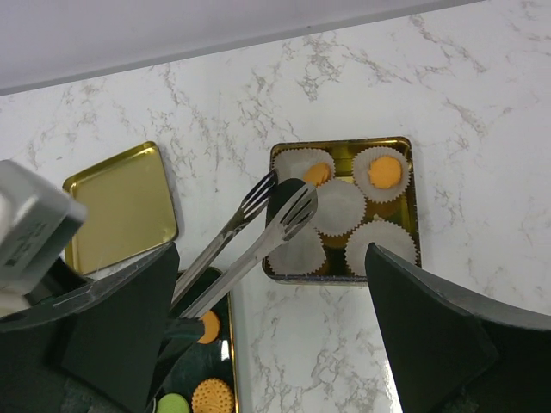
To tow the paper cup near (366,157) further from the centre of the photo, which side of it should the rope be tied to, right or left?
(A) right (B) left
(A) right
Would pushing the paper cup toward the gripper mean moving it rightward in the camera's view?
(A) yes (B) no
(B) no
